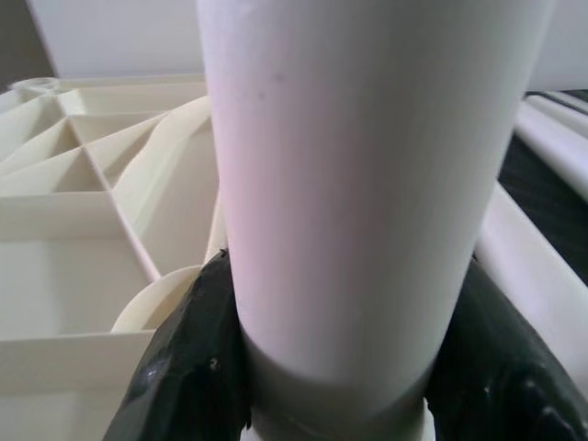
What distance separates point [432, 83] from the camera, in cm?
4.5 cm
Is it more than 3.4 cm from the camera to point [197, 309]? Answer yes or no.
Yes
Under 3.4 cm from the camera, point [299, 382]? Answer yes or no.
No
